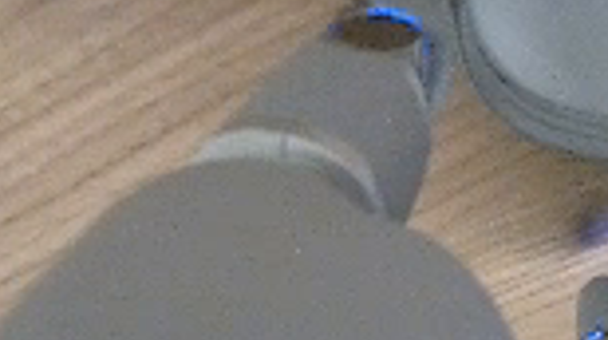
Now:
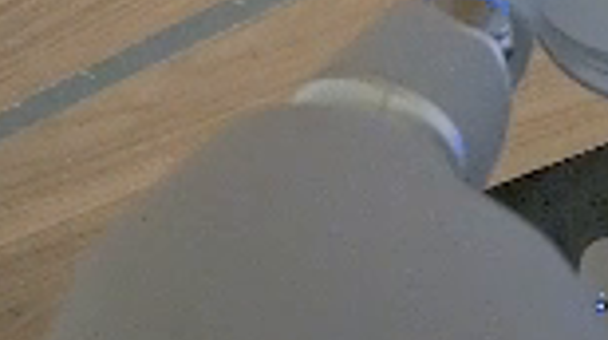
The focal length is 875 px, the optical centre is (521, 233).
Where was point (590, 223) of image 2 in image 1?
out of view
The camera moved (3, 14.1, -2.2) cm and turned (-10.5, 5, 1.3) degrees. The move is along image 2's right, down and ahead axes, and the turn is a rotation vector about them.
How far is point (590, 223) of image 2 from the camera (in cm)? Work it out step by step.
Same point in image 1: out of view, so can't triangulate
Depth ≈ 70.0 cm
